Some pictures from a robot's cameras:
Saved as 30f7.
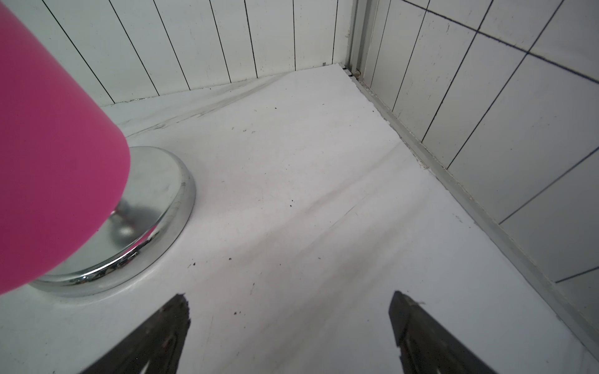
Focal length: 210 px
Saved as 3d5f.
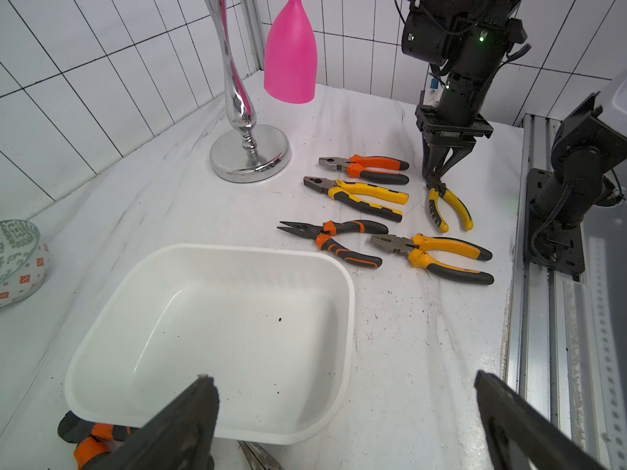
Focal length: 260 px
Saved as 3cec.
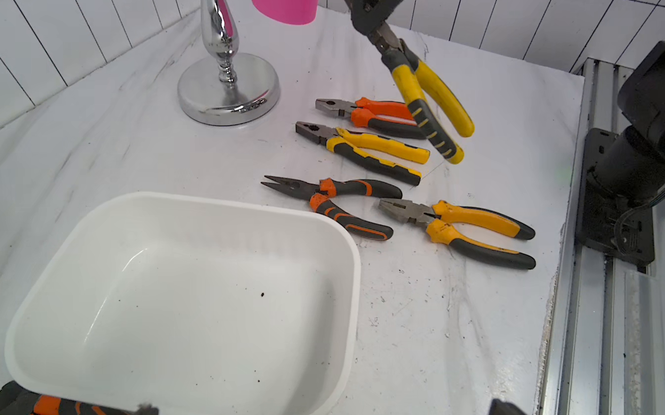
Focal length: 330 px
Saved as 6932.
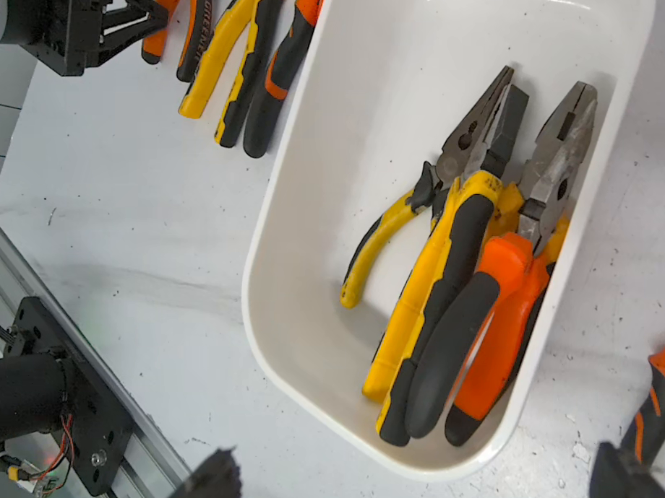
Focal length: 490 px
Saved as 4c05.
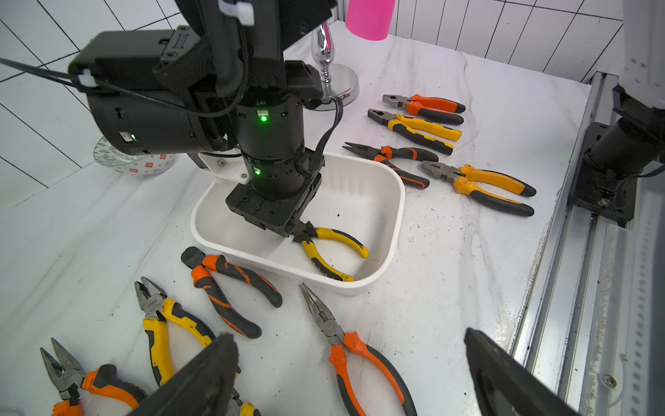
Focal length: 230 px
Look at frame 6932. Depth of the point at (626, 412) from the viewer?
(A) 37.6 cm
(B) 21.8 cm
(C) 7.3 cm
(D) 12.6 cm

B

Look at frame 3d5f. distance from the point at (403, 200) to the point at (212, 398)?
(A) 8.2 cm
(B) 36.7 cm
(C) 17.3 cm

B

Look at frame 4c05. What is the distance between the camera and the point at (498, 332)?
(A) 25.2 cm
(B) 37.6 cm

A

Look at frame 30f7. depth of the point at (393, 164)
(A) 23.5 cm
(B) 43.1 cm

A

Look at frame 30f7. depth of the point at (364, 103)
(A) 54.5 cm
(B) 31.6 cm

B

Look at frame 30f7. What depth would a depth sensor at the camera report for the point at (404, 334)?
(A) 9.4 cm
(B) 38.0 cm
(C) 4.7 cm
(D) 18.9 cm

A

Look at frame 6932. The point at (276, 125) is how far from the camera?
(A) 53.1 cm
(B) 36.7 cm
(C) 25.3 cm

B

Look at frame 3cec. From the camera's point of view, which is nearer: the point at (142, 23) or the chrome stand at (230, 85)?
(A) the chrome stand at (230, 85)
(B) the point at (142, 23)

A

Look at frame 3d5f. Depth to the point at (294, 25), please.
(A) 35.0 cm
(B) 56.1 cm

A

